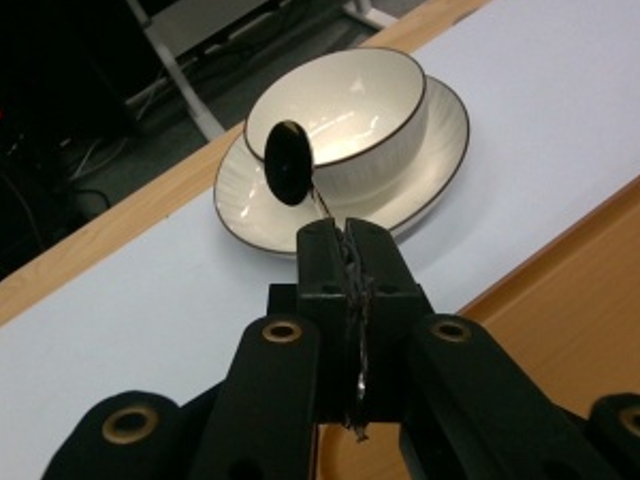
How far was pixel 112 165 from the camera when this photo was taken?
179.5 centimetres

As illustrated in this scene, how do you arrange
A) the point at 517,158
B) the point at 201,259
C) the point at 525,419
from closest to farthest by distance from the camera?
1. the point at 525,419
2. the point at 517,158
3. the point at 201,259

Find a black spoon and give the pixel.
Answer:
(289,165)

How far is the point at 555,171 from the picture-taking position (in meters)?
0.29

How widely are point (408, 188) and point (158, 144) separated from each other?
5.456ft

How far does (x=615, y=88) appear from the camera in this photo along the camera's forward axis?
0.32 m

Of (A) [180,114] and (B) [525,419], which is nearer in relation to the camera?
(B) [525,419]

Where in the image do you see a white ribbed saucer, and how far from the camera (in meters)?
[440,148], 0.313 meters

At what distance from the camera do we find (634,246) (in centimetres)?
23.9

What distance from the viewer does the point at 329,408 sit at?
0.08 metres

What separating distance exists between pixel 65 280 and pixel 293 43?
1.74 meters

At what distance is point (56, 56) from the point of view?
4.698ft

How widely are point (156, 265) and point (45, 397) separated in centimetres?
11.7

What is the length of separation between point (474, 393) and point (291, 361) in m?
0.03

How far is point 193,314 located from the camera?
308 mm

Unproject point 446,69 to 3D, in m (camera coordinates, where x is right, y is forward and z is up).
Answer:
(0.104, 0.387, 0.141)

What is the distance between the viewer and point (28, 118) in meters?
1.71

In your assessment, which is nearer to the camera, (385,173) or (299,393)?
(299,393)

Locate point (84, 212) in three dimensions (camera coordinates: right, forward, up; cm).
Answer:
(-85.3, 162.1, 10.1)
